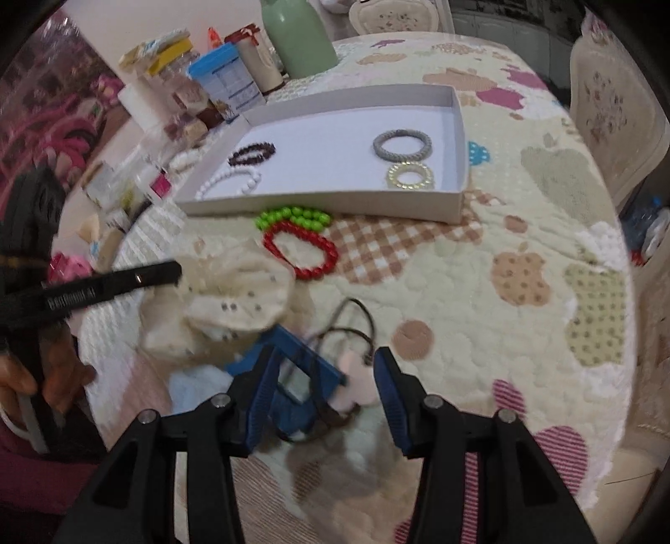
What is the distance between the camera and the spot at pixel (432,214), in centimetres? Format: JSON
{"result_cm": 17.3}

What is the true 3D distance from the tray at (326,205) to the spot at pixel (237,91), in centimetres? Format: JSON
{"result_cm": 39.3}

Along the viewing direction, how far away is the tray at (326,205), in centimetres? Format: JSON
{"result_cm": 20.6}

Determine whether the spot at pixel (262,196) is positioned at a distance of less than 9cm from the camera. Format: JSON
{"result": false}

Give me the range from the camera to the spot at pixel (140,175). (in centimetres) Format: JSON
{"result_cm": 32.6}

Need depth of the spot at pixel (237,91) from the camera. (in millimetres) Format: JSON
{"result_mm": 372}

